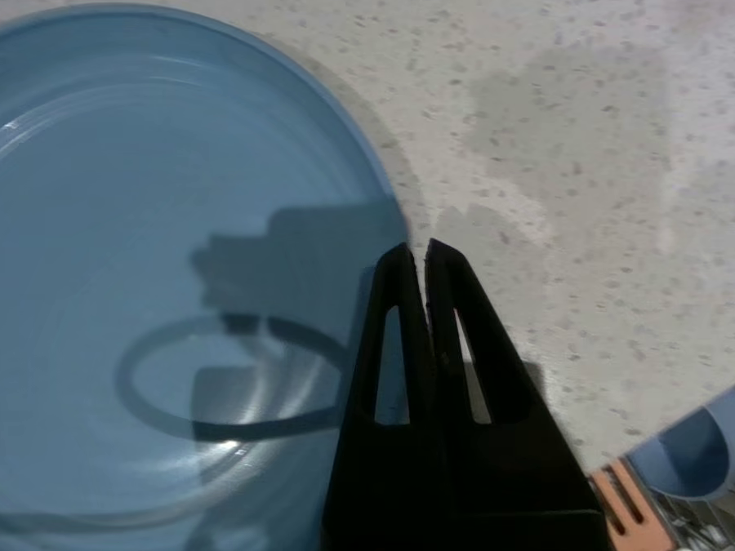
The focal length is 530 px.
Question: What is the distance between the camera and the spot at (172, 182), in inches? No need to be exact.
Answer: 7 in

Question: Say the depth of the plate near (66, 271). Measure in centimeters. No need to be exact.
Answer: 18 cm

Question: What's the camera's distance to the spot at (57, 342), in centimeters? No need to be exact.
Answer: 18 cm

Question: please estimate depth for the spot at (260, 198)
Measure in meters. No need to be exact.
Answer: 0.18 m

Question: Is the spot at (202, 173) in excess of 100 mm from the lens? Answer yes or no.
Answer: yes

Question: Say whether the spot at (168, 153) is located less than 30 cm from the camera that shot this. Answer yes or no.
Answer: yes

